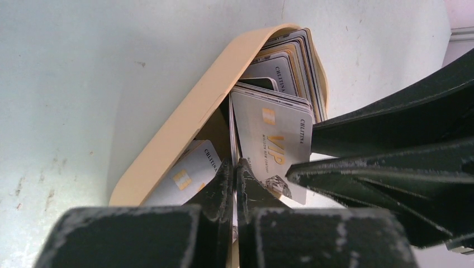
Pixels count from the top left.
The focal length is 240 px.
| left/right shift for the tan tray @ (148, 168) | Left 47 mm. |
